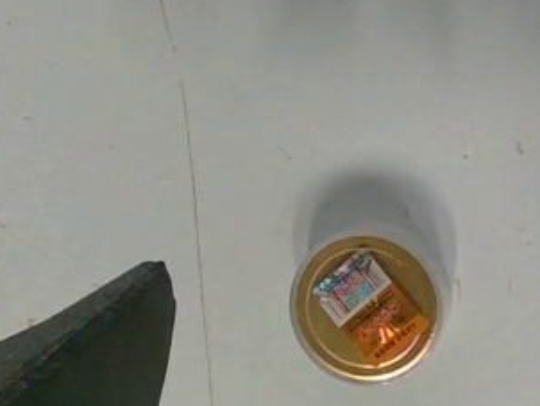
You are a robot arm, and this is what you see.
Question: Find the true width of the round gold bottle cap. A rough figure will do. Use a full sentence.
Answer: The breadth of the round gold bottle cap is about 4 cm.

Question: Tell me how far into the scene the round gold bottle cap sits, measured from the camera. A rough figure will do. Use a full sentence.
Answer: The round gold bottle cap has a depth from the camera of 19 cm.

